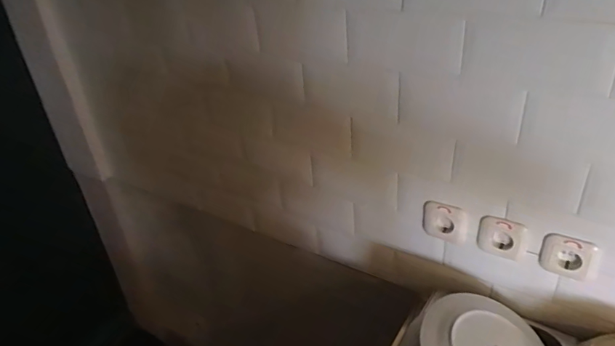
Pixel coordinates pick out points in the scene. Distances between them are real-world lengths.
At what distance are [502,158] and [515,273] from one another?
23.5 cm

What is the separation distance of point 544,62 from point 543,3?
0.08 meters

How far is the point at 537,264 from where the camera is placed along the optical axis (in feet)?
2.63

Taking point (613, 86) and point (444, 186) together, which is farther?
point (444, 186)

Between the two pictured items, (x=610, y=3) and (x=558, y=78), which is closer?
(x=610, y=3)

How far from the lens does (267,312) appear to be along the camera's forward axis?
126.9 centimetres

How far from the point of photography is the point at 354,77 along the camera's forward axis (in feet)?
2.74

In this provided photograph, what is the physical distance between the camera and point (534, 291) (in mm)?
830

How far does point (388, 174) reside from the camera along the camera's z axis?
89.6 cm

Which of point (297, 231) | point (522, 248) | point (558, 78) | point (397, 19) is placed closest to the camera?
point (558, 78)

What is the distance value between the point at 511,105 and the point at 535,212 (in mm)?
194

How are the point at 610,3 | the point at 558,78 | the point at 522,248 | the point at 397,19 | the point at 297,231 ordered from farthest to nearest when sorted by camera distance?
the point at 297,231 > the point at 522,248 > the point at 397,19 > the point at 558,78 > the point at 610,3

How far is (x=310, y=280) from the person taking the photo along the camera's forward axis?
1.21 meters

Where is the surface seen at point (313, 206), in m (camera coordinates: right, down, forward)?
(0.016, 0.085, 1.149)

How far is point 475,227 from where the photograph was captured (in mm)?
832

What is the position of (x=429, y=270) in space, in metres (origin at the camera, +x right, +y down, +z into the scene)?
(0.252, 0.200, 0.941)

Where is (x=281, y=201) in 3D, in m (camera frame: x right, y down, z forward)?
(-0.067, 0.075, 1.196)

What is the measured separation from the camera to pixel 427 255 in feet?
3.04

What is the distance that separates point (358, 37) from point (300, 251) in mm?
606

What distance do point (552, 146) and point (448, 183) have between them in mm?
185

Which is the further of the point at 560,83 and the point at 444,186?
the point at 444,186

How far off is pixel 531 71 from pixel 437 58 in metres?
0.14

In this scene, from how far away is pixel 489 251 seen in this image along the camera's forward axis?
0.84m
